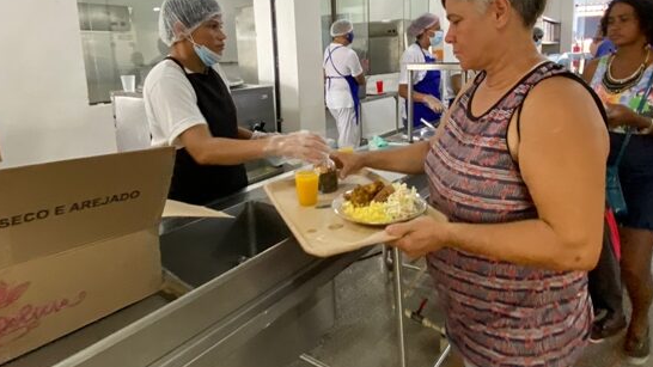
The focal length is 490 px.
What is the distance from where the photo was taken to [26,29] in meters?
2.65

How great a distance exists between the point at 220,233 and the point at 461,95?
2.87ft

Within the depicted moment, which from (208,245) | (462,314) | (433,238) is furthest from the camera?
(208,245)

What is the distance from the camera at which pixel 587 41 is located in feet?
37.2

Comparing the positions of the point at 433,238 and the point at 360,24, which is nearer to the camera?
the point at 433,238

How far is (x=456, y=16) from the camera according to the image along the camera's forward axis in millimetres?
1023

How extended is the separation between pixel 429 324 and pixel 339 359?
0.44m

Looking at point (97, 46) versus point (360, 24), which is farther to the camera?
point (360, 24)

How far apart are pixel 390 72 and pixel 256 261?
6.28 meters

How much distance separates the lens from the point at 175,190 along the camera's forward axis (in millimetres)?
1705

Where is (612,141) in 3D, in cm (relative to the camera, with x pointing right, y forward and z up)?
(113, 187, 17)

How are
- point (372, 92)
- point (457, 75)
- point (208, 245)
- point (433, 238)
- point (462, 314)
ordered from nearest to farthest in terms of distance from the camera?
point (433, 238)
point (462, 314)
point (208, 245)
point (457, 75)
point (372, 92)

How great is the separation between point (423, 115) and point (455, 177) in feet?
9.60

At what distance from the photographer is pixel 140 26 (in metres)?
4.47

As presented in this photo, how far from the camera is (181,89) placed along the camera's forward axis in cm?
158

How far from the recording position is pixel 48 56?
2.74 metres

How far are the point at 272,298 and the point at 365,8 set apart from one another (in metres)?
6.23

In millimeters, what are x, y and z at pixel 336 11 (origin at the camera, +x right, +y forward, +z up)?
(136, 6093, 2106)

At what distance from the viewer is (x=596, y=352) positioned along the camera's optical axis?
2.10 meters

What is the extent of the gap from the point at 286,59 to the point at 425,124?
46.2 inches

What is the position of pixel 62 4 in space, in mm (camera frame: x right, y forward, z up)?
(-1403, 2770, 957)

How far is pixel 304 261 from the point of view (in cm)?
118

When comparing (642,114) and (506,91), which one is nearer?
(506,91)
